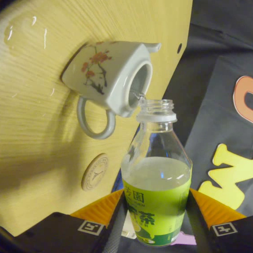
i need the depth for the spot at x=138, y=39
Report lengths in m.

0.246 metres.

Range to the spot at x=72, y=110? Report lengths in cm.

20.0 centimetres.

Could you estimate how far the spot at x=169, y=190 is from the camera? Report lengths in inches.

3.6 inches.

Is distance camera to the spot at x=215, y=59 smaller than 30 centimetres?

No.

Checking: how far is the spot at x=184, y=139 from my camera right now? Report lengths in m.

0.599 metres.

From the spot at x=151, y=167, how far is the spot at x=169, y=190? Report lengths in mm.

24 millimetres.

